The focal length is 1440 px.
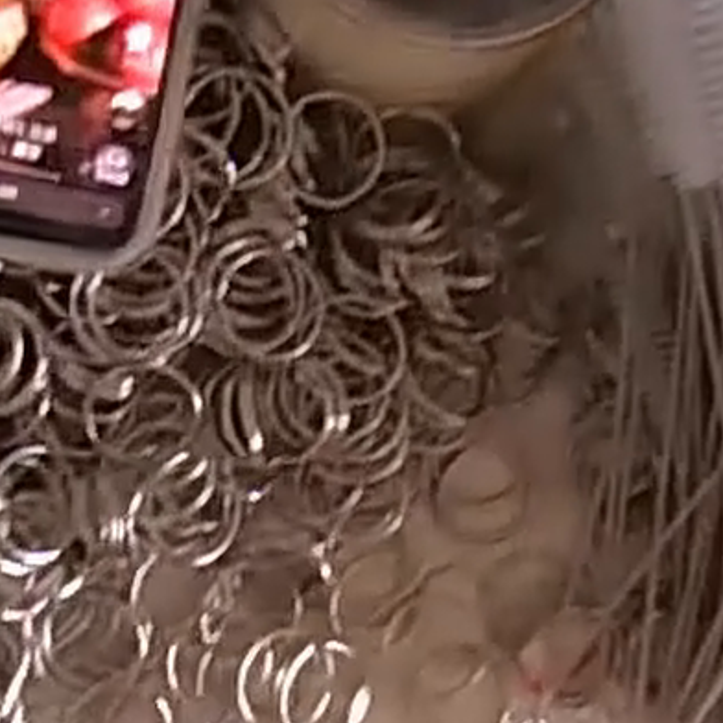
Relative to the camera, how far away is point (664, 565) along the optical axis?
1.104 ft

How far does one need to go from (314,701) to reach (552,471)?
8.0 cm

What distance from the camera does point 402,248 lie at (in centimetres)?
31.7

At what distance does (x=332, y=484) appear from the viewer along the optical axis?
33.0 cm

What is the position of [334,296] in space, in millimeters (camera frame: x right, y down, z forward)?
(-6, -14, 321)

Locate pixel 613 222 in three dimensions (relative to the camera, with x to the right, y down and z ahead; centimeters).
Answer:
(5.9, -3.3, 34.2)

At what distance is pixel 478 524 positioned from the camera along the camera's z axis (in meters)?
0.346

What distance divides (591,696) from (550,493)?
1.95 inches

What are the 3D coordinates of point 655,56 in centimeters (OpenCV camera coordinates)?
(5.4, -5.6, 26.5)

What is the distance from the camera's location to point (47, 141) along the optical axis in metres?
0.276

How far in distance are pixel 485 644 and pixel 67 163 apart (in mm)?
152

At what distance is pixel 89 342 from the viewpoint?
299 millimetres

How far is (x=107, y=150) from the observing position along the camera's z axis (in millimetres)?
279

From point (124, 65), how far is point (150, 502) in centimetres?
9.3

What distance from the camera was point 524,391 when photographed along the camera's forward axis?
0.351 m

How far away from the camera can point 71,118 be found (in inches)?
10.88

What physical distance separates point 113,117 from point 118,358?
0.053 meters
